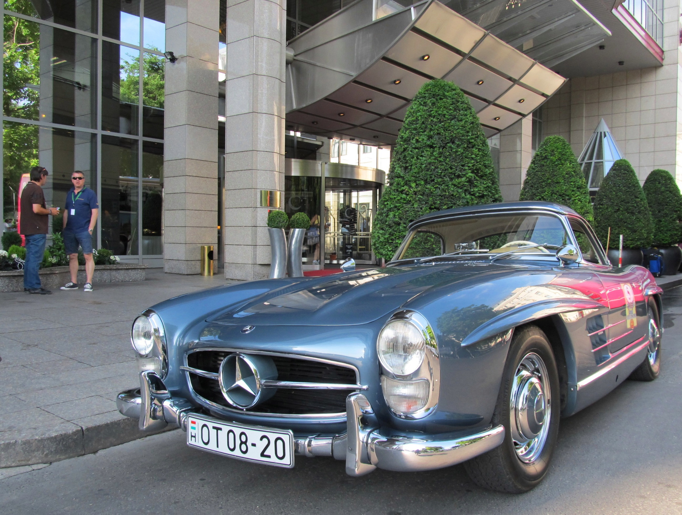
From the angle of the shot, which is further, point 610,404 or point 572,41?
point 572,41

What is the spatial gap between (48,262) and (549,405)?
8.82 metres

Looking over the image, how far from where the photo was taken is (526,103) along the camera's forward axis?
19344mm

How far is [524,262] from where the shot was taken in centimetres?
324

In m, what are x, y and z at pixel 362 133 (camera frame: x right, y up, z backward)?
(0.78, 4.48, -19.34)

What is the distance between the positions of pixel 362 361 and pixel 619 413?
250 centimetres

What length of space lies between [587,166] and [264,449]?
29017 mm

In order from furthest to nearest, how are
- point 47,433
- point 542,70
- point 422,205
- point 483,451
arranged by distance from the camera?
point 542,70 > point 422,205 > point 47,433 > point 483,451

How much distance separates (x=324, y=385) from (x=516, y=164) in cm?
2055

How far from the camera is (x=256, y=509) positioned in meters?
2.32

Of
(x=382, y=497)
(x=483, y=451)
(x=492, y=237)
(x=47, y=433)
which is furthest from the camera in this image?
(x=492, y=237)

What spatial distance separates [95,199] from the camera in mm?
8531

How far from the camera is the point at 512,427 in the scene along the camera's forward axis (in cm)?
232

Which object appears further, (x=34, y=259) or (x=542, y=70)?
(x=542, y=70)

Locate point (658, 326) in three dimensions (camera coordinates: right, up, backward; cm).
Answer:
(279, -60, -469)

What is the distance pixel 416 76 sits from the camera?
48.0 ft

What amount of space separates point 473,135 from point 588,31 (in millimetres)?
14262

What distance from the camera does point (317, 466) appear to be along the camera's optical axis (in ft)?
9.05

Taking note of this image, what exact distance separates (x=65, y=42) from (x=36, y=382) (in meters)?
12.1

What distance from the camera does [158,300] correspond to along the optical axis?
7.95 metres

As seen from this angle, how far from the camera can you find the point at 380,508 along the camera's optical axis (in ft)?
7.54

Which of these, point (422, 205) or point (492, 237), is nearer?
point (492, 237)

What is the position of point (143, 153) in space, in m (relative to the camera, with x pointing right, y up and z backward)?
(-5.34, 2.82, -14.42)
